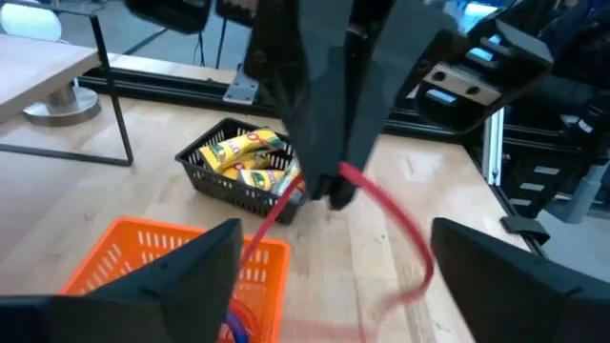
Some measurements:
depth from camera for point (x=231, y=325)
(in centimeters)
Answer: 23.5 cm or so.
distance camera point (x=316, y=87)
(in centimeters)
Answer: It's 10.6 cm away.
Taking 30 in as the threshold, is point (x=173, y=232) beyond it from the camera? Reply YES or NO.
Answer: NO
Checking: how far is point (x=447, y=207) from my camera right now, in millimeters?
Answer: I'd say 444 mm.
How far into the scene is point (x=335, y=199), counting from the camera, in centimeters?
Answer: It's roughly 10.1 cm from the lens.
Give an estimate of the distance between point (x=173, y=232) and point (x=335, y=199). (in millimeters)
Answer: I get 218 mm.
